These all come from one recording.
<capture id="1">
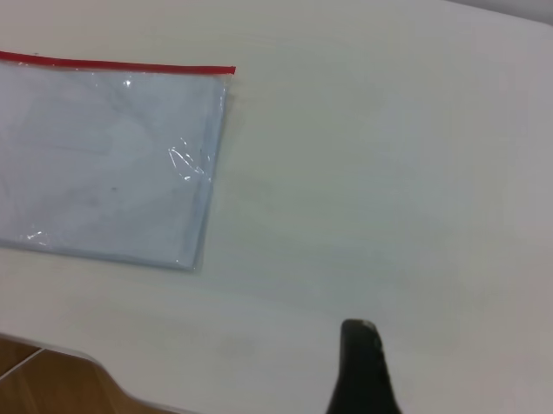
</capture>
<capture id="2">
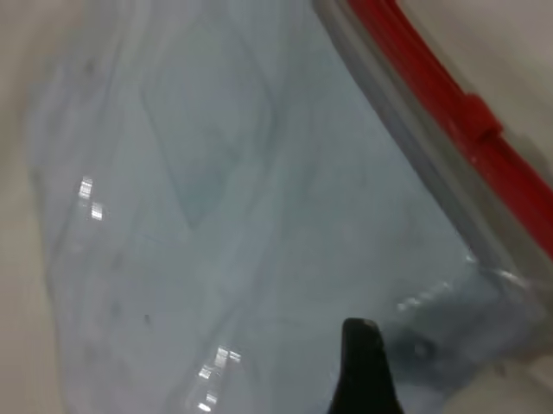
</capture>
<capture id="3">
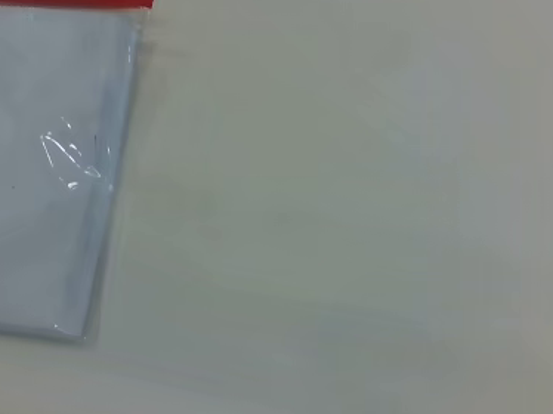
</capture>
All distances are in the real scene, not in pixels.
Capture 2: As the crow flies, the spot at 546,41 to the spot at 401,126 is 4.6 cm.
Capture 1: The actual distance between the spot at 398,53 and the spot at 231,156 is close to 25.7 cm.
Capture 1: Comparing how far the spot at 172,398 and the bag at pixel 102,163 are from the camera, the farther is the bag at pixel 102,163.
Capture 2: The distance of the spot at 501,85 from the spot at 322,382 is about 10.5 cm.
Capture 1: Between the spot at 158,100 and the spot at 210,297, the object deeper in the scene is the spot at 158,100.
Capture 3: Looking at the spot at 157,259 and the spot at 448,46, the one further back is the spot at 448,46.
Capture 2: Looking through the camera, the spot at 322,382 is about 17.1 cm away.
